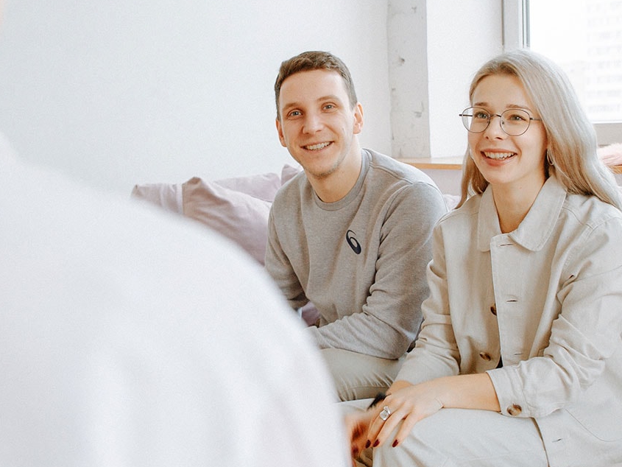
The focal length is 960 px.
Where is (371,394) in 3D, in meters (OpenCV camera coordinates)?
(0.14, 0.37, 2.21)

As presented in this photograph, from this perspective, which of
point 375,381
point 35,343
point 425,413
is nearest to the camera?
point 35,343

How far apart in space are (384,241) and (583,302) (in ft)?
2.03

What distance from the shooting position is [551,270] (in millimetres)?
1802

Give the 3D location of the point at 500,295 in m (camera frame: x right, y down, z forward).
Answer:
(0.36, 0.12, 1.84)

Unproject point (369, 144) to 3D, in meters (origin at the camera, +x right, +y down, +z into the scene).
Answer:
(0.27, -0.41, 4.42)

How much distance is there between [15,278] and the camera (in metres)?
0.27

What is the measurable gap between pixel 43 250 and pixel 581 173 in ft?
5.63

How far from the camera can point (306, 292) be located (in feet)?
7.97

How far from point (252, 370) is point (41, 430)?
63 millimetres

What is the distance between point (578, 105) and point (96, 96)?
6.91 ft

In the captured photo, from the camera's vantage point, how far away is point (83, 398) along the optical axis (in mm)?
261

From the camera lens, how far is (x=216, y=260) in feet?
0.97

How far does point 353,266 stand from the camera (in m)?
2.29

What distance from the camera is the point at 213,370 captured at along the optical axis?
279 millimetres

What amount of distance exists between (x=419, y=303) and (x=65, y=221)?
196cm

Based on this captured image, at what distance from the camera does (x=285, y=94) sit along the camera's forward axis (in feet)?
8.05

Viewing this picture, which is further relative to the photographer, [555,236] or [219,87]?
[219,87]

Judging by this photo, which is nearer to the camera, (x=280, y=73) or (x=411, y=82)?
(x=280, y=73)

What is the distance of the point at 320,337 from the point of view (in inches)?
86.7

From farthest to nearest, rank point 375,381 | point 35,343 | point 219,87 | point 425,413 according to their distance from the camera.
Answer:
1. point 219,87
2. point 375,381
3. point 425,413
4. point 35,343

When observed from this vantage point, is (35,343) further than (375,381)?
No

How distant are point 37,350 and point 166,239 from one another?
53mm
